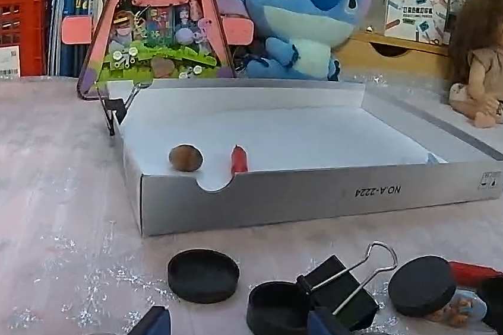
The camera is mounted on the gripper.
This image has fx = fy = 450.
Quick check: is the black cap at (200,276) too wide for fingers that open to 6 cm?
1) No
2) Yes
1)
Moving the black cap at (200,276) horizontally to reach the box at (328,150): right or left?
1) right
2) left
1)
Relative to the black cap at (200,276), is the box at (328,150) farther from or closer to the camera?
1) closer
2) farther
2)
In the image, should the box at (328,150) move up or down to reach the black cap at (200,276)?
1) down
2) up
1)
